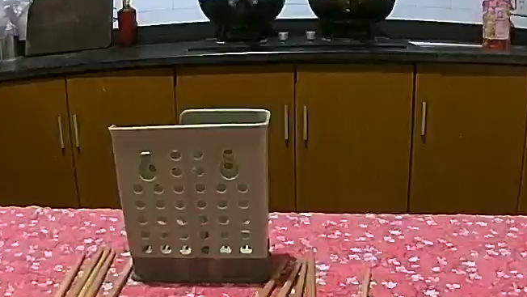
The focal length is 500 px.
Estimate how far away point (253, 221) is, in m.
0.416
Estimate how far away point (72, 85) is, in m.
1.449
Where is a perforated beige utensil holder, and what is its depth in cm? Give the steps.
Position in the image: (193, 180)
Edge pixels: (120, 197), (267, 195)
Size in pixels = √((267 - 120)² + (197 - 195)²) = 147 px
Actual size ≈ 12.7 cm
Distance = focal length · actual size / size in pixels = 500 · 12.7 / 147 = 43.2 cm
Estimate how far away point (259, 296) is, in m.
0.398
